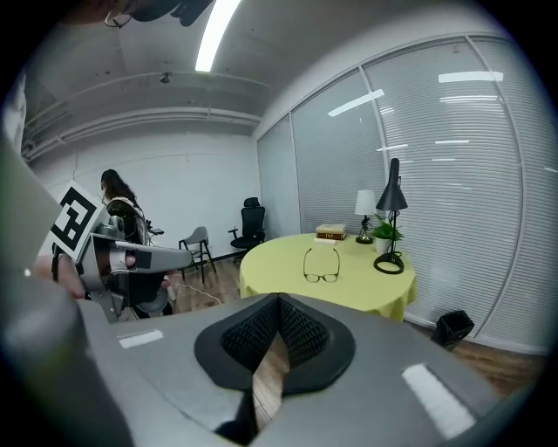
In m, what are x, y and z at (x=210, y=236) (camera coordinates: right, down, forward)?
(-1.323, 0.203, 2.346)

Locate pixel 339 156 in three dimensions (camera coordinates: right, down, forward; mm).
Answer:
(604, -694, 1168)

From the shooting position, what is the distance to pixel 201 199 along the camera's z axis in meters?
2.20

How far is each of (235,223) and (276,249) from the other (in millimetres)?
1889

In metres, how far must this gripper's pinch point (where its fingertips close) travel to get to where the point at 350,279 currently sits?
0.50

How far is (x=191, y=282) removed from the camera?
1.70 meters

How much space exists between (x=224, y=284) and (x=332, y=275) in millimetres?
1657

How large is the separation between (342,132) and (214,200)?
227.8 centimetres

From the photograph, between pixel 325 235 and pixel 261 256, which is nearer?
pixel 261 256

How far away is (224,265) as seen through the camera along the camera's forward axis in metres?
2.24

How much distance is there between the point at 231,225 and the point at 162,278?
252.9 centimetres

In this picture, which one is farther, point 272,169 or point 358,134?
point 272,169

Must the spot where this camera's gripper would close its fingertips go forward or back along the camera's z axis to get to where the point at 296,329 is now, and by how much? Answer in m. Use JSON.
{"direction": "back", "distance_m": 0.027}

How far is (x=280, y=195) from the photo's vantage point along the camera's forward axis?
2128 mm

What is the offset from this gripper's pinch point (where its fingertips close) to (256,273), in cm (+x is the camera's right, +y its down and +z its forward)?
(-10.2, 17.8, 49.8)

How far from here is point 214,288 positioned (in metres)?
1.58

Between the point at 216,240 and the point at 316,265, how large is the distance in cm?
228.2

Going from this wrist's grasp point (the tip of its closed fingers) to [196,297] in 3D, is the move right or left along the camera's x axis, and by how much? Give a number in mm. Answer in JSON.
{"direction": "left", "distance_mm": 1045}

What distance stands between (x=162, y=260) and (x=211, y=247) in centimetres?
256.7

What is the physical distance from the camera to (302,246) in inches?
36.21

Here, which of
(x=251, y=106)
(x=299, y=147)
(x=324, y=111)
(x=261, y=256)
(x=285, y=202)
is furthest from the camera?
(x=251, y=106)

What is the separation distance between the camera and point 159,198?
1.79 meters

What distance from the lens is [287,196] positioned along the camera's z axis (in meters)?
1.99

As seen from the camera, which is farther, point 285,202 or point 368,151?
point 285,202

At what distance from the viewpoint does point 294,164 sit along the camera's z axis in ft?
5.67

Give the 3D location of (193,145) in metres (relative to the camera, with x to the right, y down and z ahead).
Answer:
(-1.605, -1.505, 1.983)

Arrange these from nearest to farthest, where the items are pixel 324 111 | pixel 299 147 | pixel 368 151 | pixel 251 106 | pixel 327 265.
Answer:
pixel 327 265, pixel 368 151, pixel 324 111, pixel 299 147, pixel 251 106
